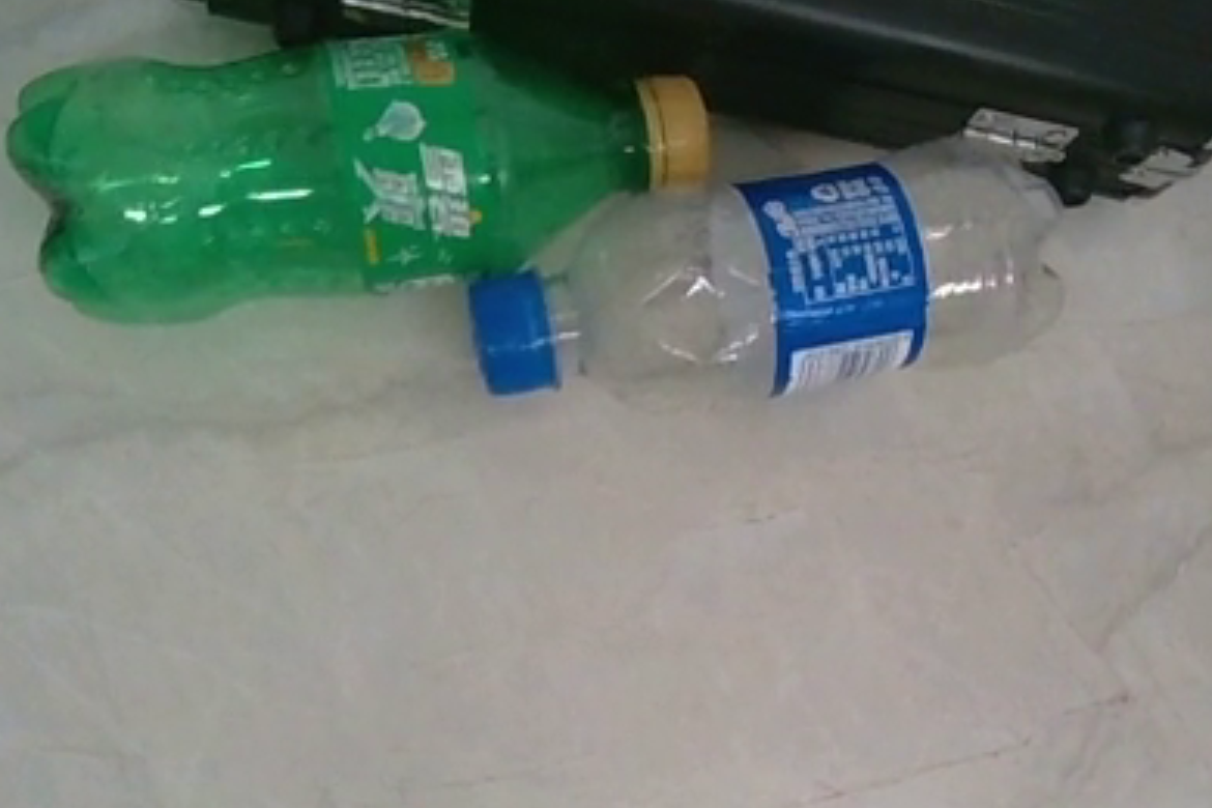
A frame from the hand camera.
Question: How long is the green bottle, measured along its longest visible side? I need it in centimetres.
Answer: 14.6

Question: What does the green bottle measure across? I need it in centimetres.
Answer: 5.7

